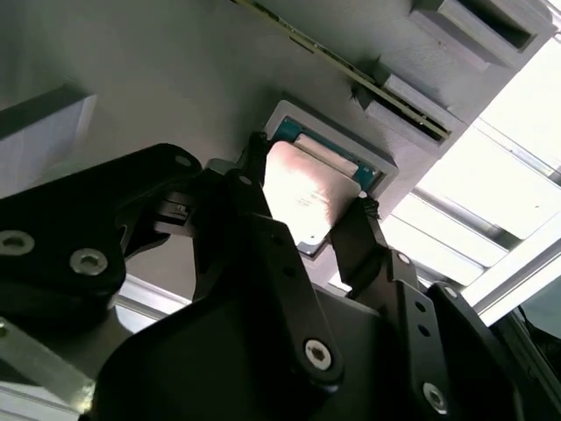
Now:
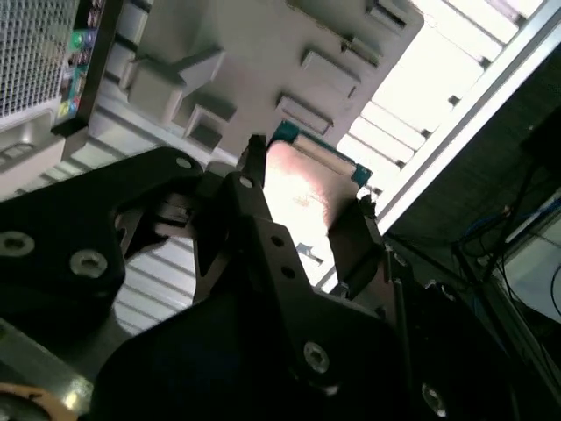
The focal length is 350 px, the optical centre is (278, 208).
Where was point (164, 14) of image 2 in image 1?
out of view
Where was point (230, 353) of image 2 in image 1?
on the gripper
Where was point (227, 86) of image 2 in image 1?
hidden
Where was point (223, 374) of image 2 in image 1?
on the gripper
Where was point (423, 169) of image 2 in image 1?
[496, 296]
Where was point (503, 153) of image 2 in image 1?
hidden
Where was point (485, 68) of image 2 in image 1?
out of view
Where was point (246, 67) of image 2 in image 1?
[145, 129]
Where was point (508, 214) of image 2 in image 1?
hidden
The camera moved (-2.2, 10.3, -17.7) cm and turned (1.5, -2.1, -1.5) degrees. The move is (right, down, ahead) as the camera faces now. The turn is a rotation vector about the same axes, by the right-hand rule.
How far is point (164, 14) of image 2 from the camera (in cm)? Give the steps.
In image 1: out of view, so can't triangulate
Depth by eye ≈ 31.8 cm
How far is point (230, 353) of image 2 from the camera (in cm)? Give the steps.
In image 1: it moves with the camera, so can't triangulate
Depth by eye ≈ 6.4 cm
